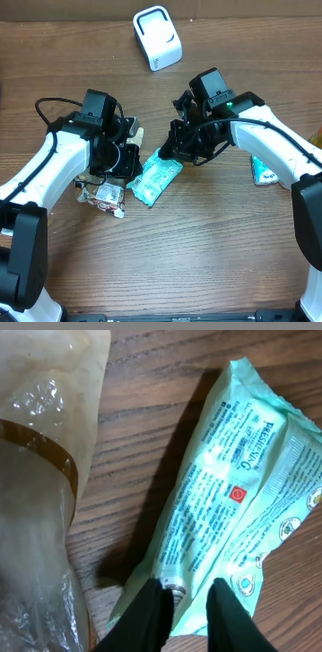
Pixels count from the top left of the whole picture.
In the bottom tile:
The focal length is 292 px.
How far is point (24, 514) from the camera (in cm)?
9.3
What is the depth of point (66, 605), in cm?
10.6
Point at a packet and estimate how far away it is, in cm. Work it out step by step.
Position in the image: (249, 500)
Edges: (186, 634), (288, 404)
Apparent span = sqrt((288 - 186)^2 + (634 - 404)^2) = 252 px
Actual span: about 10.2 cm
Distance = focal length * actual span / apparent span = 292 * 10.2 / 252 = 11.8 cm
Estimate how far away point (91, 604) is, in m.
0.137
